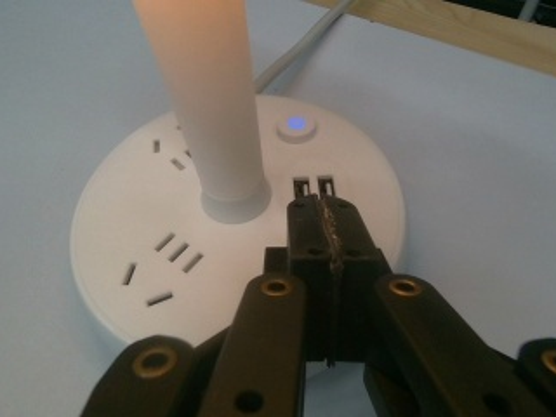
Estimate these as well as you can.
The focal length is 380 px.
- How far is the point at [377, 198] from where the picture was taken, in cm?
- 13.0 centimeters.
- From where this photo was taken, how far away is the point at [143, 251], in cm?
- 12.2 centimeters.
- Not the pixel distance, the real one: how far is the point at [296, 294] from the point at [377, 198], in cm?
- 7.1 centimeters.
